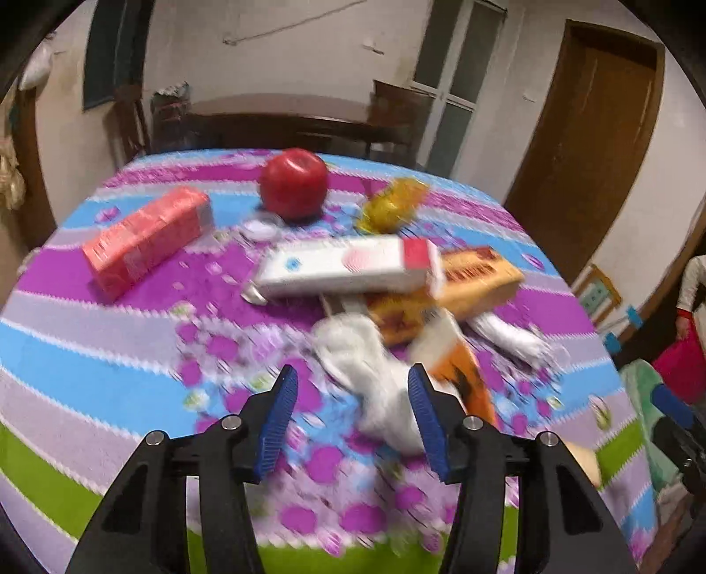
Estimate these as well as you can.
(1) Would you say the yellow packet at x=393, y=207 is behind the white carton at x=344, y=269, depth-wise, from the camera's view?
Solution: yes
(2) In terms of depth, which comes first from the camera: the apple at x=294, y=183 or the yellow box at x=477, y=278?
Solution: the yellow box
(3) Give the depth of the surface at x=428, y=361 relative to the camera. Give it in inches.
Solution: 6 inches
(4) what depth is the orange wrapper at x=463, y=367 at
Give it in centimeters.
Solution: 13 centimeters
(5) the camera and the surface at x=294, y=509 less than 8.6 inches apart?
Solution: yes
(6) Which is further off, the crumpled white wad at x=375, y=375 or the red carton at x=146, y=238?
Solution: the red carton
